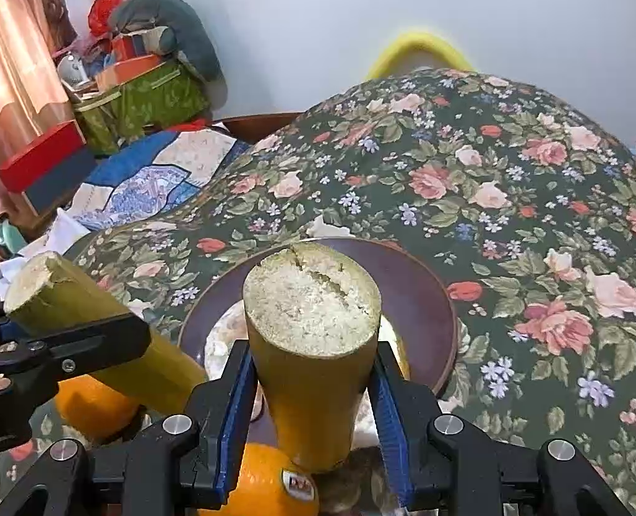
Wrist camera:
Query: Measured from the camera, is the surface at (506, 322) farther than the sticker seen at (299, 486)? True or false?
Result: true
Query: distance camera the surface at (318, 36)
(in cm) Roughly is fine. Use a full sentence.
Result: In camera coordinates, the surface at (318, 36) has a depth of 131 cm.
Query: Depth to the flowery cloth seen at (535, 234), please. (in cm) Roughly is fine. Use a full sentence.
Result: From the viewpoint of this photo, the flowery cloth seen at (535, 234) is 31 cm away.
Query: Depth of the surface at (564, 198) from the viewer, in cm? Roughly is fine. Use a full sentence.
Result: The camera sees the surface at (564, 198) at a depth of 34 cm.
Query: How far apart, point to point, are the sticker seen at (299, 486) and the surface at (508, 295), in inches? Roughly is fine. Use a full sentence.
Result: Between the sticker seen at (299, 486) and the surface at (508, 295), the distance is 8 in.
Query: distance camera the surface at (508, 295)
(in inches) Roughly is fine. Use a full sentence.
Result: From where the picture was taken, the surface at (508, 295) is about 11 in away.
